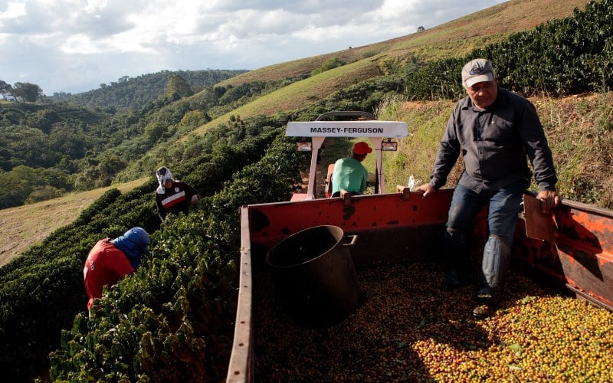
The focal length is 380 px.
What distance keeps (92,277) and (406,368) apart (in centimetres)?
330

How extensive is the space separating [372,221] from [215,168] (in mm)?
11412

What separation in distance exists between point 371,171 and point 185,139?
154 feet

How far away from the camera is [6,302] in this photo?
6105 millimetres

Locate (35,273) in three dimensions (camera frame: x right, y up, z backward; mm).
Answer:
(-4908, -1479, -6938)

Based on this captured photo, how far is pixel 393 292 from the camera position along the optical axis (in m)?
3.73

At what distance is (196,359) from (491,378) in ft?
6.70

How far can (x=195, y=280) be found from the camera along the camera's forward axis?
307 cm

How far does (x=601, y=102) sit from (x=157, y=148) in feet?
211

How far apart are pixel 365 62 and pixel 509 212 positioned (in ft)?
181

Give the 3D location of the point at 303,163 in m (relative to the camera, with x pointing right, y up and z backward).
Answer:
(-0.14, 1.13, -15.49)

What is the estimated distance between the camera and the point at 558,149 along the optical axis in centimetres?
621

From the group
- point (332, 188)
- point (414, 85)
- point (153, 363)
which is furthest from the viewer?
point (414, 85)

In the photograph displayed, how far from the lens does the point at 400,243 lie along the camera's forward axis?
4.17 metres

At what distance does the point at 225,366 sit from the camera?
9.38ft

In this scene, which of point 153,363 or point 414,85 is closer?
point 153,363

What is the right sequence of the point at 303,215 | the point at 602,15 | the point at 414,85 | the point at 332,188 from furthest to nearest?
the point at 414,85 → the point at 602,15 → the point at 332,188 → the point at 303,215

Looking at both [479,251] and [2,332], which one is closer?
[479,251]

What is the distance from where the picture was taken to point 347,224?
162 inches

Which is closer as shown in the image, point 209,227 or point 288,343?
point 288,343

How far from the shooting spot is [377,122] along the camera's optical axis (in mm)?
4504

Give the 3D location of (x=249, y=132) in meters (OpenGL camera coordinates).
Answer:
(-4.65, 4.83, -31.17)

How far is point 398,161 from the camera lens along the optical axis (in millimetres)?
10641
